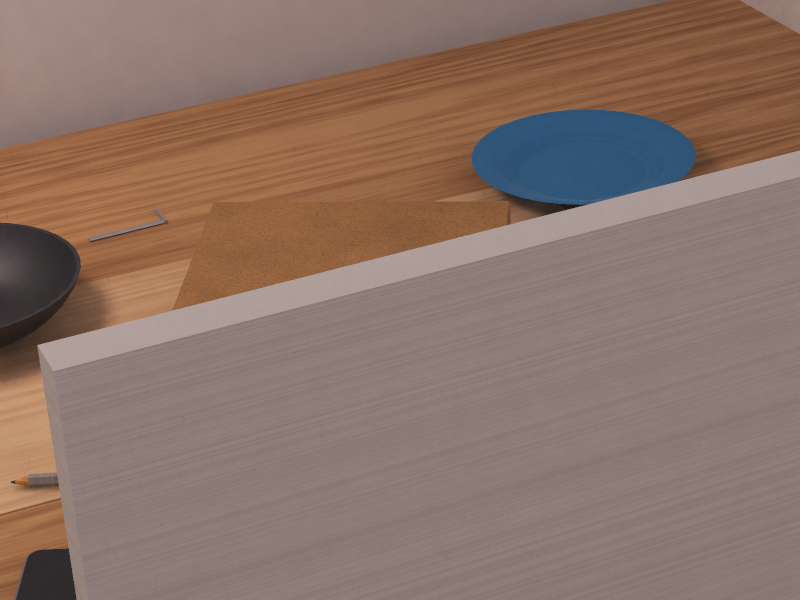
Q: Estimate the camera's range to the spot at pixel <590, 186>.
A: ~1.63 m.
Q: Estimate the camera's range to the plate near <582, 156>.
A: ~1.68 m.
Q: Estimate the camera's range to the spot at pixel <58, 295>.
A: ~1.49 m.
